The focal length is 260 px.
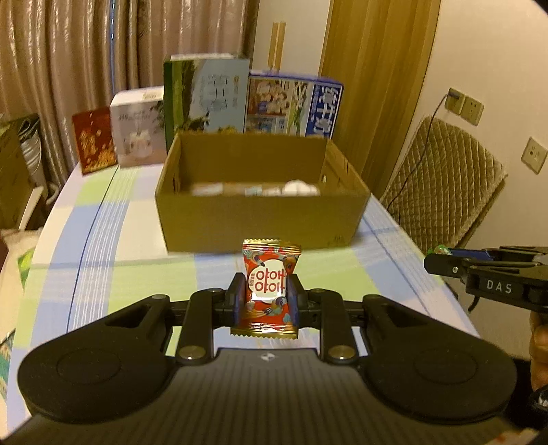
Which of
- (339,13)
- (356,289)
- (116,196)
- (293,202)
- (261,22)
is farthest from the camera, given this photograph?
(261,22)

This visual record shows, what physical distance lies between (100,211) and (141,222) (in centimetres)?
11.3

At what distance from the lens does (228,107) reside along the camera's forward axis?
1.923ft

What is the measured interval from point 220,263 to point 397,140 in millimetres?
965

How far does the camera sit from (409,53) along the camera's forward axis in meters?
0.719

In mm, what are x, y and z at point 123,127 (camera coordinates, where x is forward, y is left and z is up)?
(518, 353, 218)

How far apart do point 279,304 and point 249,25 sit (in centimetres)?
156.4

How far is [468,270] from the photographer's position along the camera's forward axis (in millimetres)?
137

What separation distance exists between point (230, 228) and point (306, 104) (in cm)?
46.3

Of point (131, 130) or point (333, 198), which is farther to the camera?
point (131, 130)

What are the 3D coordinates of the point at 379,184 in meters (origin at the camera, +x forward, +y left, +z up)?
(1.145, -0.530, 0.159)

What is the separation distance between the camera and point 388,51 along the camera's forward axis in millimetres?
698

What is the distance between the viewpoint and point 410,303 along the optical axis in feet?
1.266

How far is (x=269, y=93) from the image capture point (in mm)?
626

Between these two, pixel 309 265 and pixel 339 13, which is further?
pixel 339 13

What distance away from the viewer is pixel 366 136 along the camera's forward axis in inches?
36.55

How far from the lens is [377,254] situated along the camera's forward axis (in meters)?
0.476
